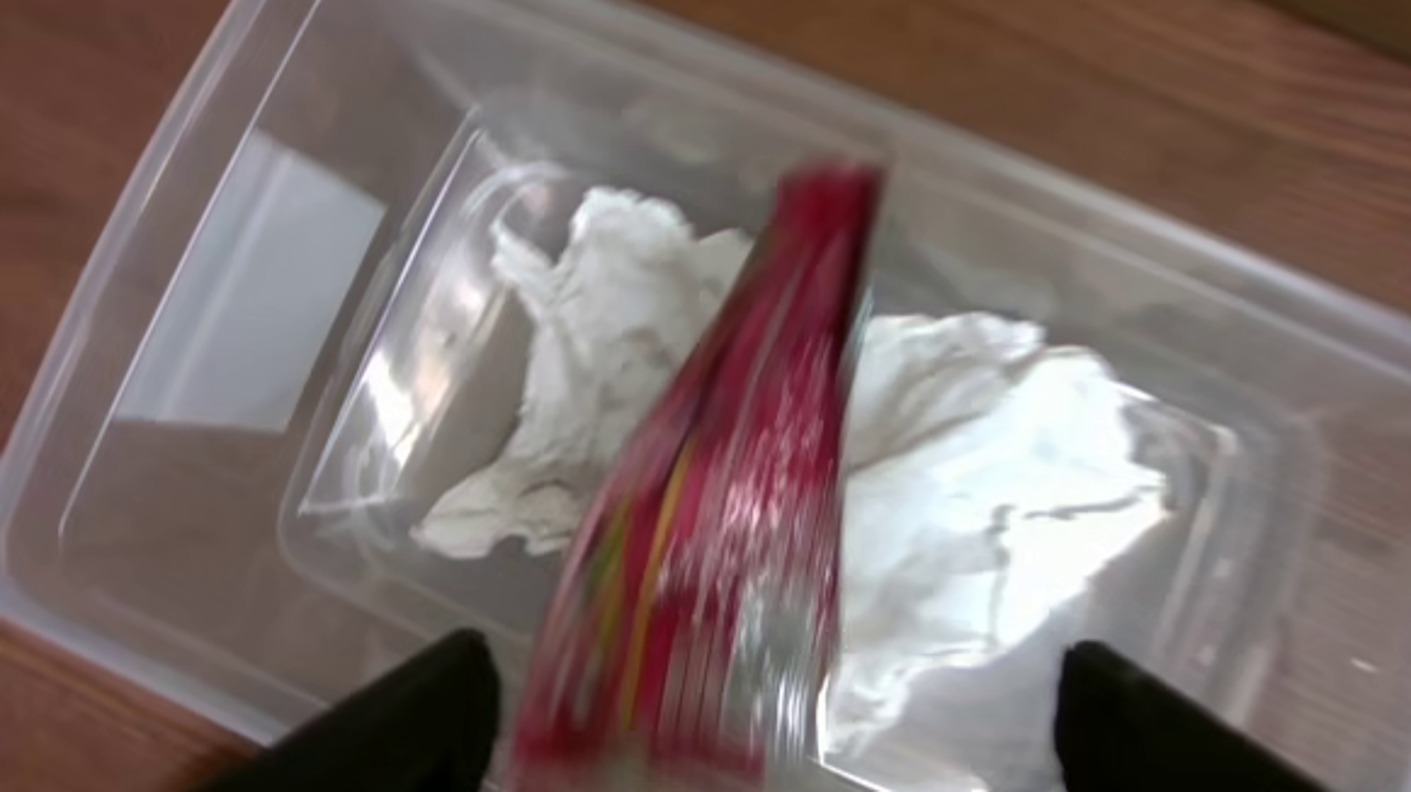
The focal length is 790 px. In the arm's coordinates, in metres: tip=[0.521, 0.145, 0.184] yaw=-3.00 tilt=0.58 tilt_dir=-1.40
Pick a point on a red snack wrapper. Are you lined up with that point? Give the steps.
Red snack wrapper: at (727, 489)
Where the gripper would land: (786, 554)
Error right in the image ~ -0.012 m
Error up in the image ~ 0.023 m
Image right, in the arm's axes = (cos(yaw), sin(yaw)) = (cos(-3.00), sin(-3.00)) = (-0.990, -0.141)
Image up, in the arm's axes = (-sin(yaw), cos(yaw)) = (0.141, -0.990)
Move = error right * image right + error up * image up = -0.012 * (-0.990, -0.141) + 0.023 * (0.141, -0.990) = (0.015, -0.021) m
Goal = tip + move = (0.521, 0.145) + (0.015, -0.021) = (0.536, 0.124) m
Distance to move = sqrt(0.015**2 + (-0.021)**2) = 0.026 m
Lined up (within 0.02 m)? 0.026 >= 0.02, so no
